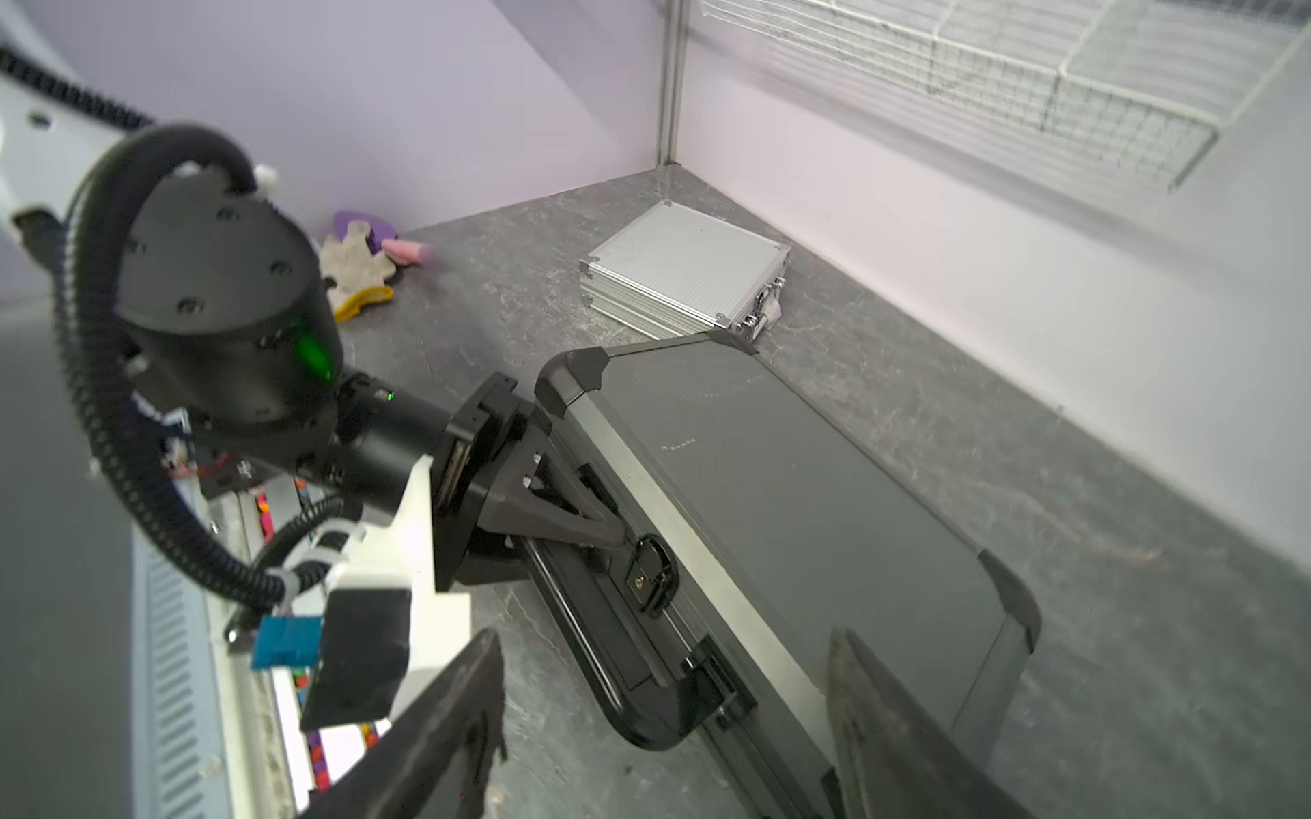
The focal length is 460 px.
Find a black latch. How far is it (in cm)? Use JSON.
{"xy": [653, 572], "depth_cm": 23.7}
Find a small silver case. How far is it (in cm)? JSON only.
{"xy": [685, 274], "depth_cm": 56.0}
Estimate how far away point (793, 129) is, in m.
0.717
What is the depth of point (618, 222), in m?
0.744
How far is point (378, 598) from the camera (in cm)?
15.4
